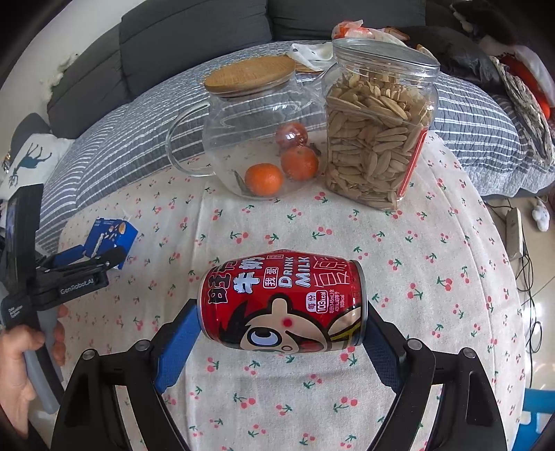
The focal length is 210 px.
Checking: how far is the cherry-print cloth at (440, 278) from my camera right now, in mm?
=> I'd estimate 152 millimetres.
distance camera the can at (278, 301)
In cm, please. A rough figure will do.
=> Somewhere near 9 centimetres.
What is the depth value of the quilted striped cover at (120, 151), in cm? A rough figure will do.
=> About 30 centimetres.
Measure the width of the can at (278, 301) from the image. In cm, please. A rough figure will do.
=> I'd put it at 5 centimetres.
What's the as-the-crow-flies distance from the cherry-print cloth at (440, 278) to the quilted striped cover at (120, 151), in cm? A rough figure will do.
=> About 52 centimetres, straight-line.
